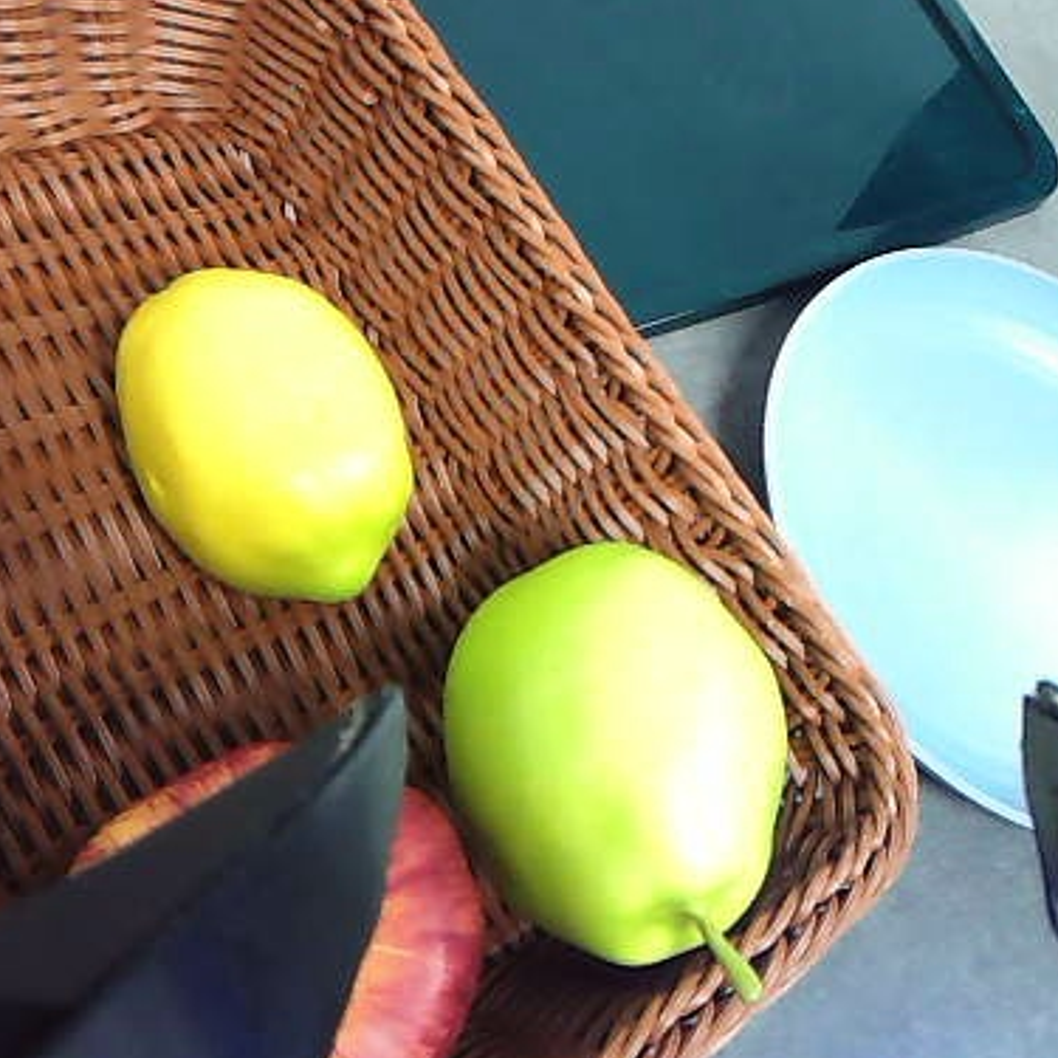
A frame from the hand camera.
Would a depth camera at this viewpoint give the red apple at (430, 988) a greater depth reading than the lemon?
no
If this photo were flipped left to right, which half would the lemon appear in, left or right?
right
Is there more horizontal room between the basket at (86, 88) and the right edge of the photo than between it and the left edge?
yes
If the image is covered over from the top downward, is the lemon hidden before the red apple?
yes
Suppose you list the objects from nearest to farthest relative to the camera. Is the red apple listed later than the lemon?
no
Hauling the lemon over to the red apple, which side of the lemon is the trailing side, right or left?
left
